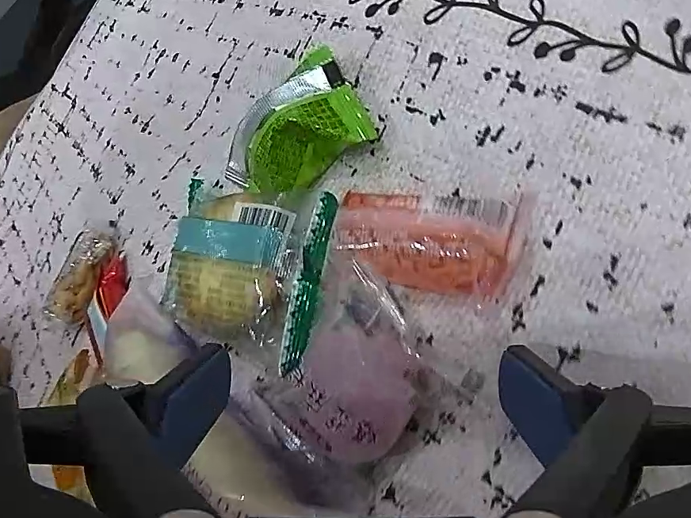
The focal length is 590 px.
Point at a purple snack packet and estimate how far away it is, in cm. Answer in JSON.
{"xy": [354, 396], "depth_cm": 15.1}
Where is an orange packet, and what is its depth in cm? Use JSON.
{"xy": [433, 245], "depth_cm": 15.6}
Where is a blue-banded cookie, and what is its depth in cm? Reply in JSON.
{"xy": [227, 269], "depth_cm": 19.0}
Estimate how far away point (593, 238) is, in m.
0.15
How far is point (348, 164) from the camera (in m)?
0.21
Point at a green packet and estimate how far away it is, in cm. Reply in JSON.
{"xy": [307, 135], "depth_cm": 20.0}
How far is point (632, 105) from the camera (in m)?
0.15
